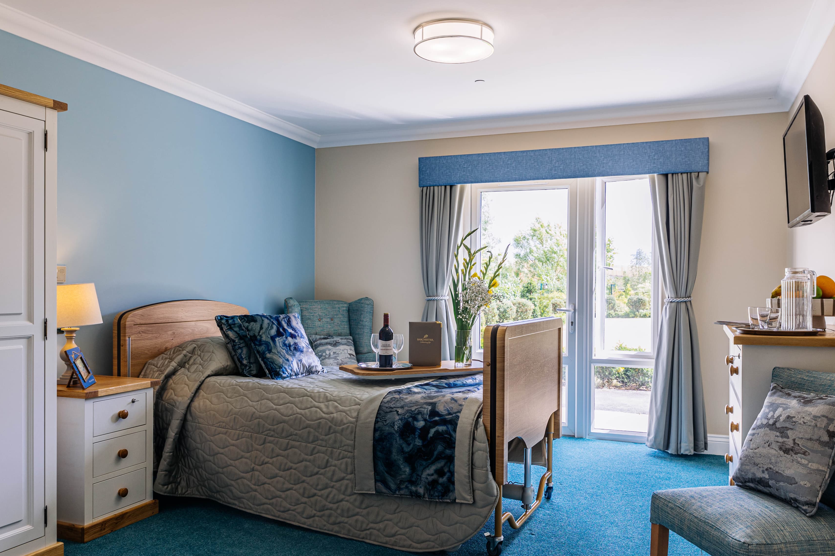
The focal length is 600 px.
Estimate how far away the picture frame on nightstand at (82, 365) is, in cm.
283.4
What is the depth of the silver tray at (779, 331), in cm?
217.2
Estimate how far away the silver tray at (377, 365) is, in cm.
331.2
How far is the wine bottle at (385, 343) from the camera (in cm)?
324.2
